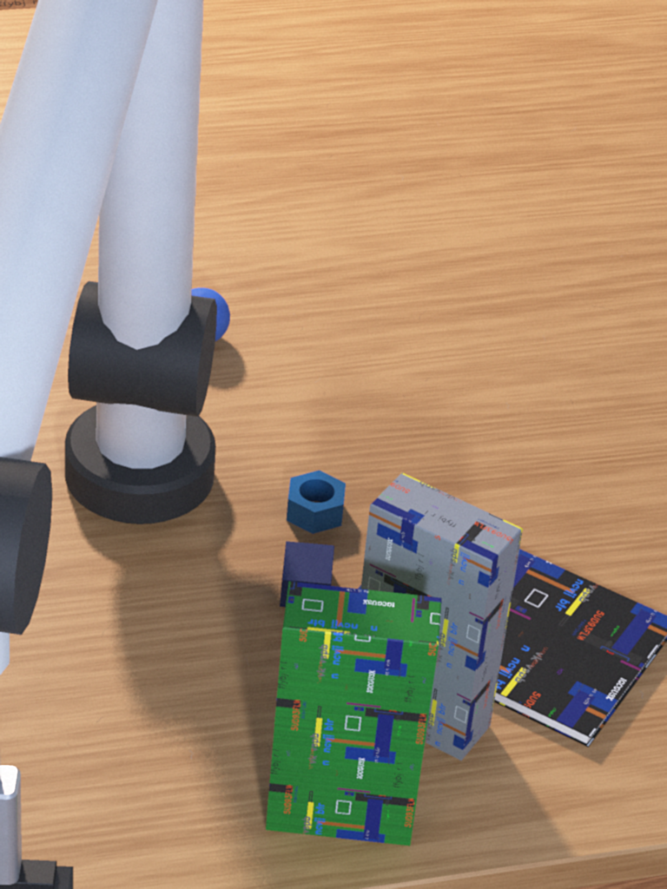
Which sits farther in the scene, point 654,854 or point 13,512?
point 654,854

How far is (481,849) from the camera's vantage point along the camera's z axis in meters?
1.51

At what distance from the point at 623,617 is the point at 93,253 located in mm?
542

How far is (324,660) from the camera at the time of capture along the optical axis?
4.623 feet

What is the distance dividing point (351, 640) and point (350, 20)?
0.97 meters

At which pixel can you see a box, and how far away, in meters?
(352, 712), 1.435 meters

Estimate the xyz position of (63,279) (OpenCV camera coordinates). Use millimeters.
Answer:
(-131, -80, 1208)

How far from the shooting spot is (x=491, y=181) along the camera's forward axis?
2.06 m

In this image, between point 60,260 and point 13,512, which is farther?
point 60,260

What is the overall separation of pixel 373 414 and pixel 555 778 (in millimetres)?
364

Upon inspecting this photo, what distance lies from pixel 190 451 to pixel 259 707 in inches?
8.47

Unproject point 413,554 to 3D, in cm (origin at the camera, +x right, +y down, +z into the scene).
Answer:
(4.8, 6.5, 148.4)

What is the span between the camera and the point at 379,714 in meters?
1.43

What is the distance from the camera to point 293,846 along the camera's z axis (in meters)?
1.50

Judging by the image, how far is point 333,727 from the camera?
1.44 metres

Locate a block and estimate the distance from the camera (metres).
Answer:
(306, 565), 1.651 metres

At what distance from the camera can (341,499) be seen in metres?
1.71

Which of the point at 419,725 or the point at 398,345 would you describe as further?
the point at 398,345

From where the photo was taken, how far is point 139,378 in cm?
163.6
